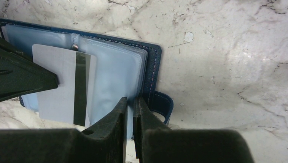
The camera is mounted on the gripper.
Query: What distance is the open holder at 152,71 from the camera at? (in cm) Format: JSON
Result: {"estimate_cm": 13.9}
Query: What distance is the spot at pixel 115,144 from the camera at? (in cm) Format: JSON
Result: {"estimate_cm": 6.2}
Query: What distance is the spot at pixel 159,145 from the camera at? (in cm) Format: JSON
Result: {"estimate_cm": 3.2}
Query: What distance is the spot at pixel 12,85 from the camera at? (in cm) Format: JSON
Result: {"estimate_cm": 13.4}
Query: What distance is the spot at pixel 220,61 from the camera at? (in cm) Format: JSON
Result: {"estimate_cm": 12.3}
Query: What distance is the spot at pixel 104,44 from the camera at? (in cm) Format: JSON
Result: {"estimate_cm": 13.5}
